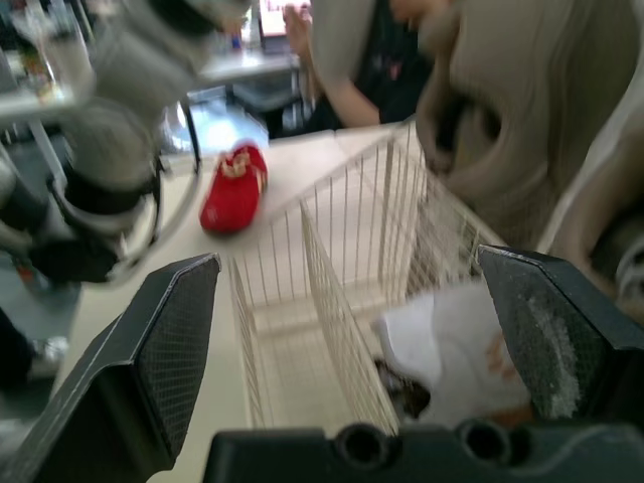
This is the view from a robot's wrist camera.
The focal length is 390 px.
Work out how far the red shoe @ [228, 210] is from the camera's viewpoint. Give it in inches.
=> About 20.2 in.
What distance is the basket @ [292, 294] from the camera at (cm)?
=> That's 42.8 cm.
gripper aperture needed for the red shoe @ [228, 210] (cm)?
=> Best guess: 6.8 cm.
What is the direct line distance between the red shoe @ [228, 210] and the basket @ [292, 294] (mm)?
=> It comes to 157 mm.
